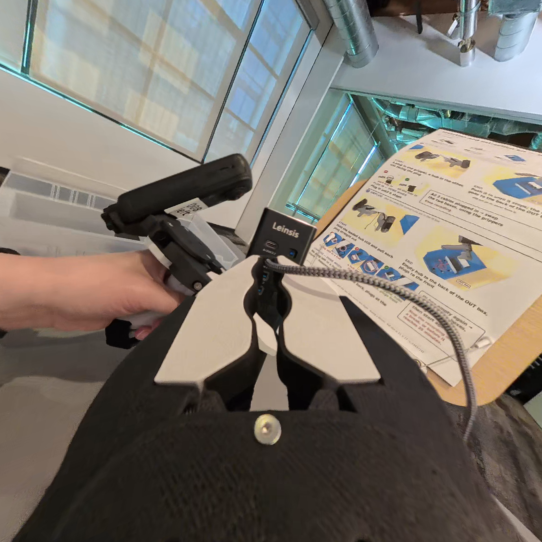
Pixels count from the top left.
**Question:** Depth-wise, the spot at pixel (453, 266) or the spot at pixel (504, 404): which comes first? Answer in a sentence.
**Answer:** The spot at pixel (453, 266) sits closer.

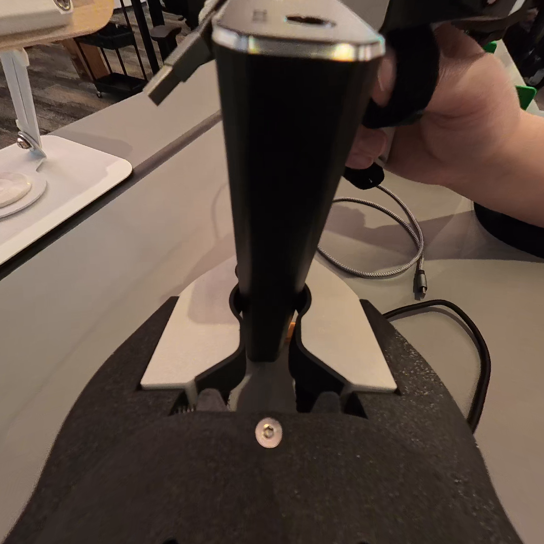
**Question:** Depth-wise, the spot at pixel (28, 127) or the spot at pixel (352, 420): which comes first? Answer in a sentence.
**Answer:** The spot at pixel (352, 420) sits closer.

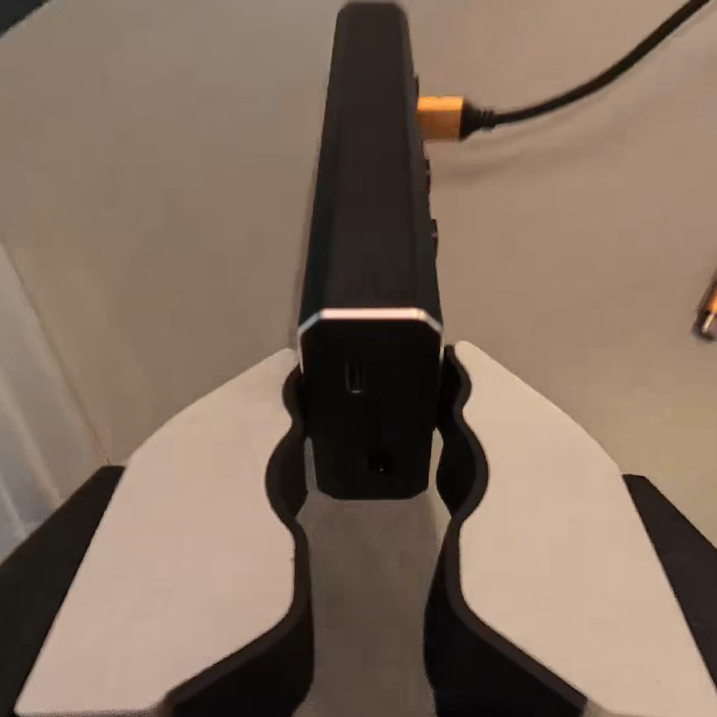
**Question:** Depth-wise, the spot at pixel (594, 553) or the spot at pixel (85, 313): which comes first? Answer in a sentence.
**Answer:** The spot at pixel (594, 553) sits closer.

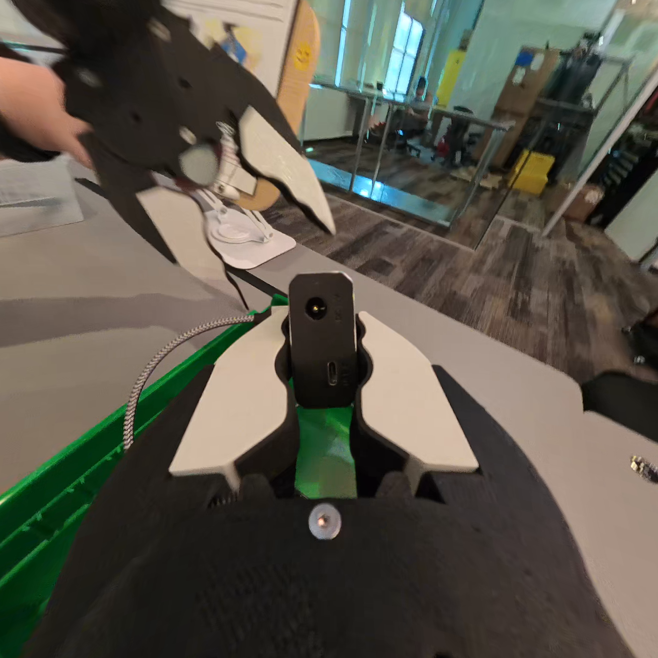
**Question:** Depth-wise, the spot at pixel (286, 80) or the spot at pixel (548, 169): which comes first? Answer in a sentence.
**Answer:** The spot at pixel (286, 80) sits closer.

